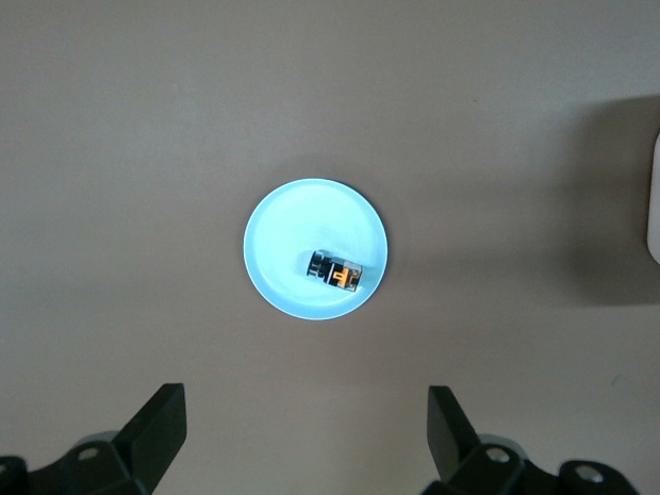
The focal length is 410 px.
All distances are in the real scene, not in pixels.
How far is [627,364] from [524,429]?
16.3cm

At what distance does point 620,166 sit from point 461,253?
21.4 centimetres

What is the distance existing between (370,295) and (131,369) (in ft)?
1.218

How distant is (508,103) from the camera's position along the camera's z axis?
49.1 centimetres

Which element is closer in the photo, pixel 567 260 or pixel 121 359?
pixel 567 260

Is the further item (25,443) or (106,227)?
(25,443)

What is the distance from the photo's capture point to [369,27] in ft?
1.596

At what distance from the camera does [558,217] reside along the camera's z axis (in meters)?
0.513

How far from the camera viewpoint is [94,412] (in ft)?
2.053

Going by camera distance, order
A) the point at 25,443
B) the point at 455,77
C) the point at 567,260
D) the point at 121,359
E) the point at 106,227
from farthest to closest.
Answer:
the point at 25,443 → the point at 121,359 → the point at 106,227 → the point at 567,260 → the point at 455,77

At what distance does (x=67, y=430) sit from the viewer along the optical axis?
0.637 meters

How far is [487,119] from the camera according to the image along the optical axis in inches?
19.57

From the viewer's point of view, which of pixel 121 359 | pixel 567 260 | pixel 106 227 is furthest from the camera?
pixel 121 359

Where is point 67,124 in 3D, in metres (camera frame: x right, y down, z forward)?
(-0.343, -0.161, 0.539)

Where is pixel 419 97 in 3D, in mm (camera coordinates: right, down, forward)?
(109, -181, 498)

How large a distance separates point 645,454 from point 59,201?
88.5 centimetres

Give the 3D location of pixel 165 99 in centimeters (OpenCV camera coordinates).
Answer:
(-20.8, -18.7, 52.2)

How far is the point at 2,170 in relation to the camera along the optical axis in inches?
22.01

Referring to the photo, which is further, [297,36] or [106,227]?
[106,227]

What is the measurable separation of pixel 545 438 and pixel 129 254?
63.9cm

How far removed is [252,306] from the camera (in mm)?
570

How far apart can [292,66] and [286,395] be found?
0.444 meters

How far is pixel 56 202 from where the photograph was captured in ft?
1.844
